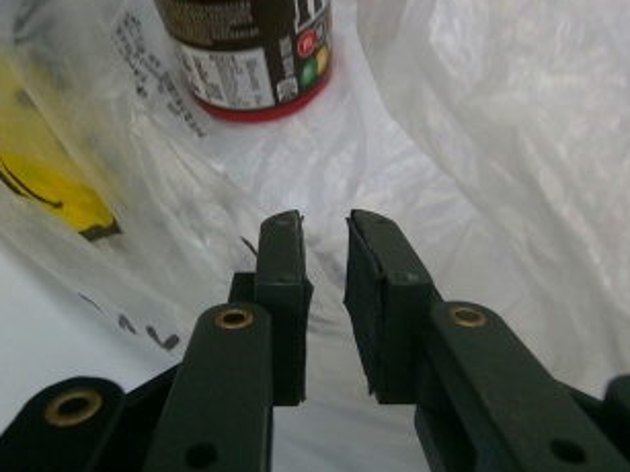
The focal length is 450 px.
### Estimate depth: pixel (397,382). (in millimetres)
79

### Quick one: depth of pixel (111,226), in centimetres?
15.3

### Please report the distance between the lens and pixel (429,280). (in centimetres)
7.7

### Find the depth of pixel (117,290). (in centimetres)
14.6

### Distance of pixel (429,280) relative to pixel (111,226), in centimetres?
11.8

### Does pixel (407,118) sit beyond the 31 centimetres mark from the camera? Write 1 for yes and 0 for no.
0

